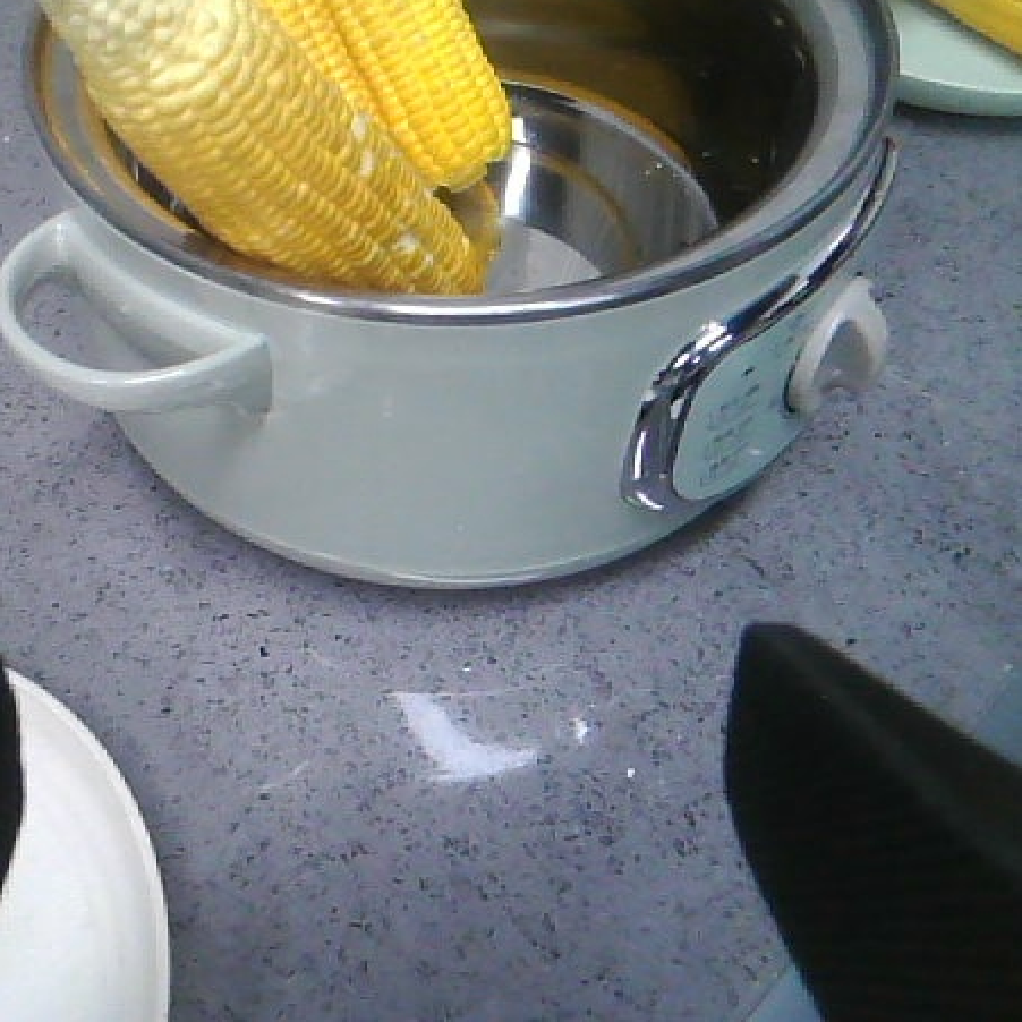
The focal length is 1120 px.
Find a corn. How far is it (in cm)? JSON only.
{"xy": [198, 80], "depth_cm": 21.9}
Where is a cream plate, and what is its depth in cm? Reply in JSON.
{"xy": [75, 943], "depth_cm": 28.1}
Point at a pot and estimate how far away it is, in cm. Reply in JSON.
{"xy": [524, 431], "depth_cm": 27.0}
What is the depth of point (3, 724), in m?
0.114
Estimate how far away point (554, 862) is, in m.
0.300
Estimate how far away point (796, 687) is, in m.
0.104
